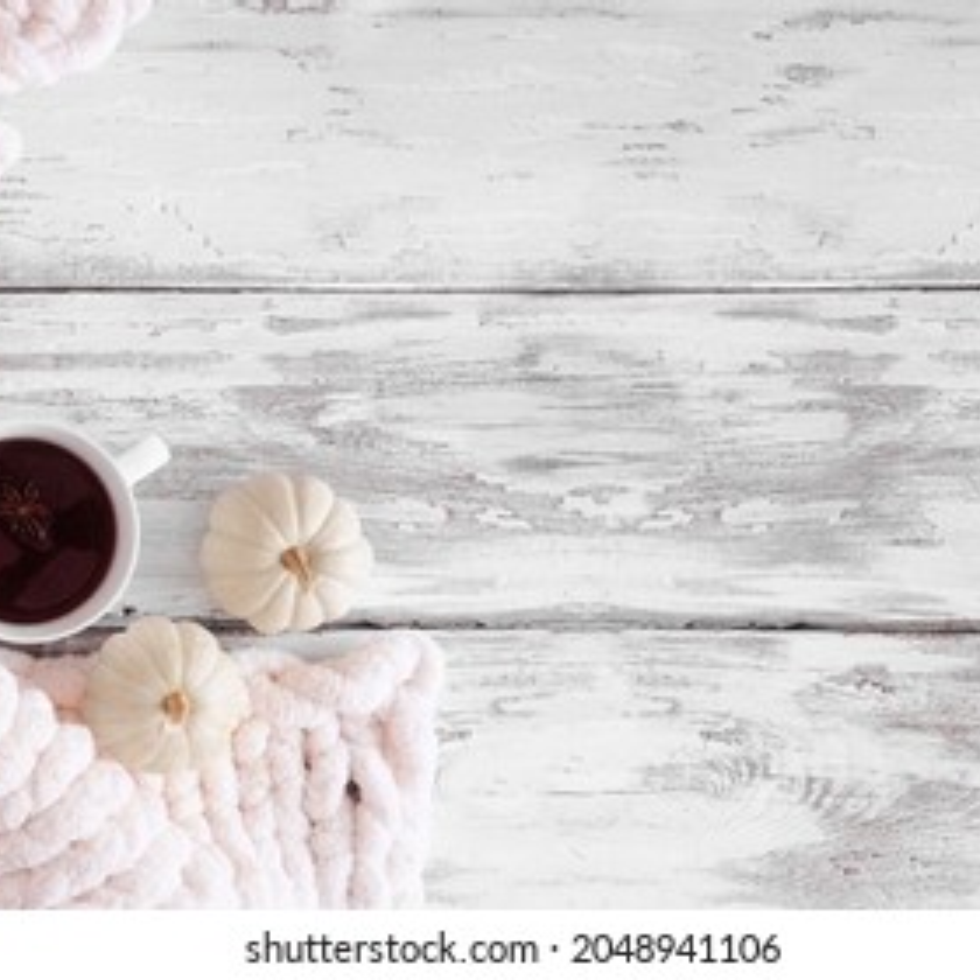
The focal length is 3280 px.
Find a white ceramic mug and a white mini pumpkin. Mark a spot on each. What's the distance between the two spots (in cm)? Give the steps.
White ceramic mug: pixel (110, 481), depth ≈ 127.9 cm
White mini pumpkin: pixel (285, 554), depth ≈ 130.2 cm
Offset across the image ≈ 7.3 cm
Depth offset = 130.2 - 127.9 = 2.3 cm
Distance = √(offset across the image² + depth offset²) = √(7.3² + 2.3²) = 7.7 cm
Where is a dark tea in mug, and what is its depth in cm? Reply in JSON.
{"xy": [22, 530], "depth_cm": 129.3}
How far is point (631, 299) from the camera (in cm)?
135.7
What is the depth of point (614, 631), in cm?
135.5
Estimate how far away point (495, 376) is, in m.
1.35
